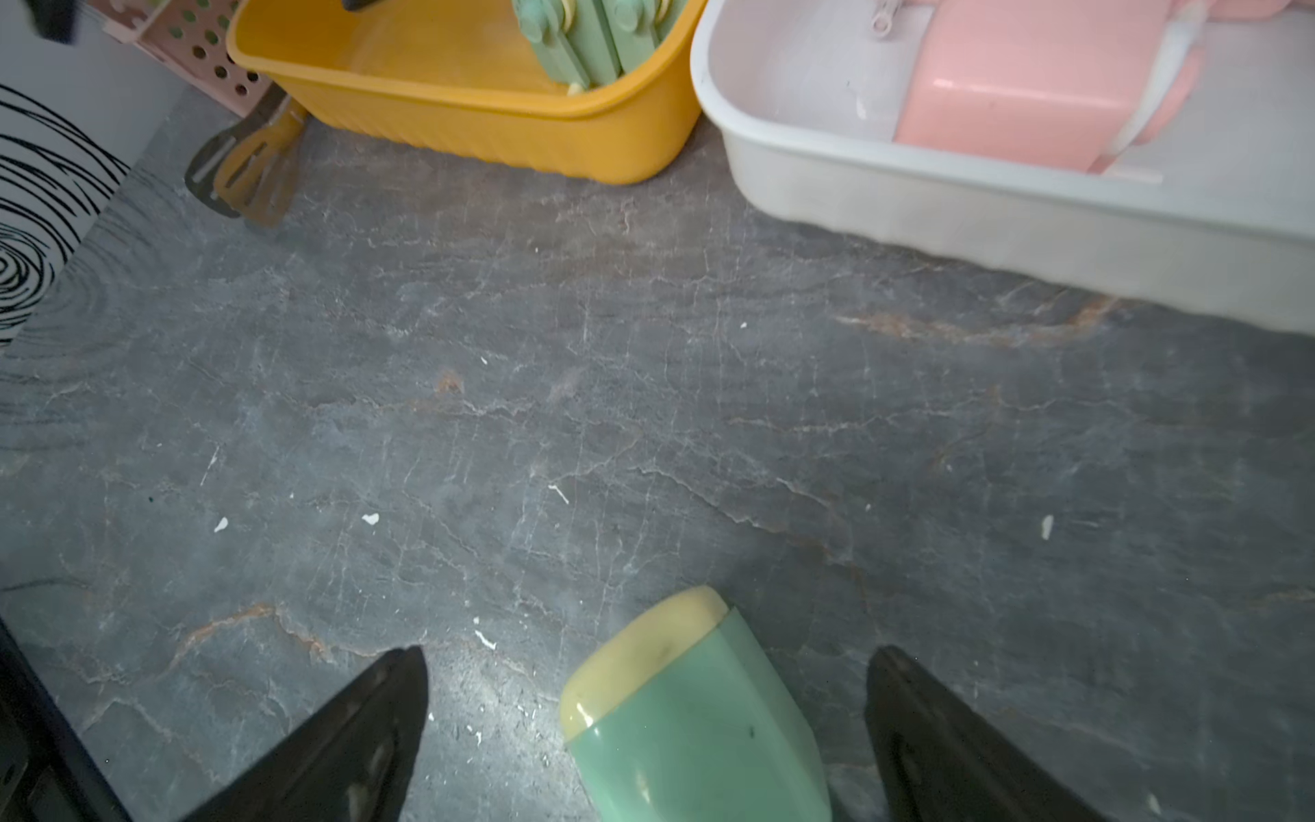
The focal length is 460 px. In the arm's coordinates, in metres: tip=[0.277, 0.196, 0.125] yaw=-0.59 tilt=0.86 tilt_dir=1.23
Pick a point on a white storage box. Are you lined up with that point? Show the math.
White storage box: pixel (1148, 238)
Where the gripper would land if it went straight down: (680, 653)
Offset right in the image ≈ 0.152 m
Offset up in the image ≈ 0.115 m
Image right, in the arm's axes = (cos(yaw), sin(yaw)) = (cos(-0.59), sin(-0.59)) = (0.831, -0.556)
Image up, in the arm's axes = (-sin(yaw), cos(yaw)) = (0.556, 0.831)
Move = offset right × image right + offset up × image up = 0.152 × (0.831, -0.556) + 0.115 × (0.556, 0.831) = (0.190, 0.011) m
New position = tip + move = (0.277, 0.196) + (0.190, 0.011) = (0.467, 0.207) m
Length of the move = √(0.190² + 0.011²) = 0.190 m
Lined up (within 0.02 m)? 0.190 ≥ 0.02, so no
